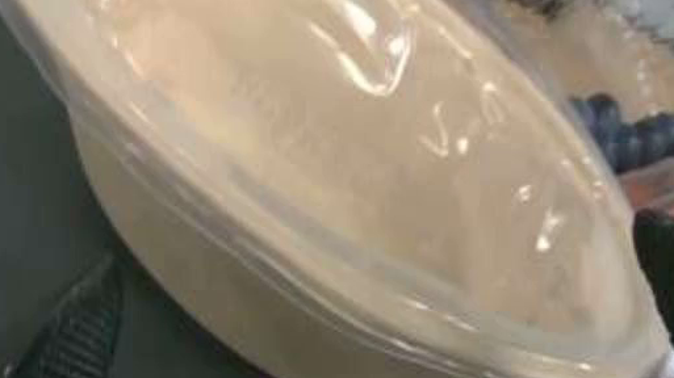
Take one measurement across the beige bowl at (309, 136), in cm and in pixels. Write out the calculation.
True size ≈ 13.3 cm
Edge pixels: (157, 283), (451, 1)
Size in the image = sqrt((451 - 157)^2 + (283 - 1)^2) = 407 px
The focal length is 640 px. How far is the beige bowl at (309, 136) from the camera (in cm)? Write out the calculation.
Distance from the camera = focal length * true size / size in the image = 640 * 13.3 / 407 = 20.9 cm
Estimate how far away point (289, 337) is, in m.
0.162
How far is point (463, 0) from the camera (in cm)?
24.3
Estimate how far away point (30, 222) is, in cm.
19.5
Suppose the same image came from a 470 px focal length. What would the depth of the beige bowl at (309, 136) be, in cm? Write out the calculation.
Distance from the camera = focal length * true size / size in the image = 470 * 13.3 / 407 = 15.4 cm
